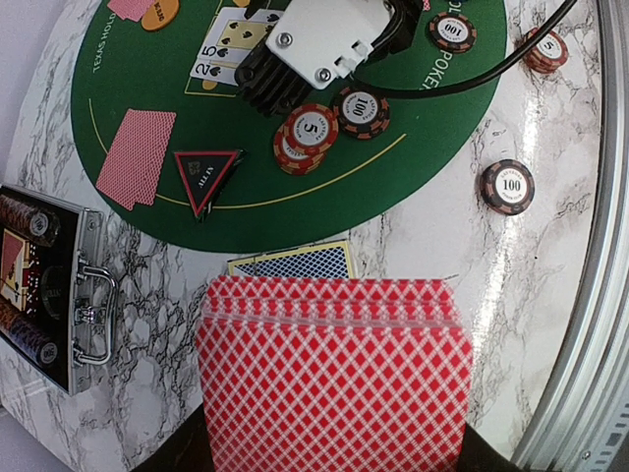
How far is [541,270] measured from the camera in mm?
218

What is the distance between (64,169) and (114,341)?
0.676ft

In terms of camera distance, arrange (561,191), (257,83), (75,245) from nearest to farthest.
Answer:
(257,83)
(561,191)
(75,245)

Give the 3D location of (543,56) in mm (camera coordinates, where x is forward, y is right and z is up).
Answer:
(198, 181, 151)

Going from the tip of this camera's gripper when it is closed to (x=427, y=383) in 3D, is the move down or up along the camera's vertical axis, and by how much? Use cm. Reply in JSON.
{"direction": "up", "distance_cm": 2.5}

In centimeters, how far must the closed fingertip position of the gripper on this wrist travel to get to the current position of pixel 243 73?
13.6

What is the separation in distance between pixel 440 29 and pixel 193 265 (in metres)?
0.287

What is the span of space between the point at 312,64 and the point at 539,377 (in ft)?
0.911

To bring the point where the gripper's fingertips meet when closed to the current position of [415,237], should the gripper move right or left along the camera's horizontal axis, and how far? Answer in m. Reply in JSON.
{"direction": "right", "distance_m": 0.068}

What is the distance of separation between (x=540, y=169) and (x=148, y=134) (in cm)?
34.2

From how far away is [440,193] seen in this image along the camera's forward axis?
232 millimetres

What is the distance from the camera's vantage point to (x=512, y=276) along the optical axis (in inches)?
8.76

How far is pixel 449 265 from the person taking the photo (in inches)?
9.11

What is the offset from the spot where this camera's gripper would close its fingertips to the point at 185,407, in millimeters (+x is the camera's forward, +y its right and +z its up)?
(179, -130, -104)

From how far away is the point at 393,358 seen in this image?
0.201ft

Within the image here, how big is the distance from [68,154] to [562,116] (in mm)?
502

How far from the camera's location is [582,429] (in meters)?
0.207

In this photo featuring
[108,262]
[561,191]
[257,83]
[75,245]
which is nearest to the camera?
[257,83]

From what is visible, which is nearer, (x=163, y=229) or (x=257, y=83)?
(x=257, y=83)

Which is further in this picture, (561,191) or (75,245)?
(75,245)

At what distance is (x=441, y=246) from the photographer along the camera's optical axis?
232 mm

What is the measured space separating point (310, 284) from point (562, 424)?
0.985 feet

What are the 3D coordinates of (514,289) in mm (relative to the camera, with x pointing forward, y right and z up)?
(222, 148, -36)

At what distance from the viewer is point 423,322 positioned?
0.206ft

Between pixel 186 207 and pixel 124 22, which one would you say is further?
pixel 124 22

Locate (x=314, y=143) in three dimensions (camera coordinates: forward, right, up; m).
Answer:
(0.230, -0.005, 0.071)

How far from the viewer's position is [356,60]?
0.479 ft
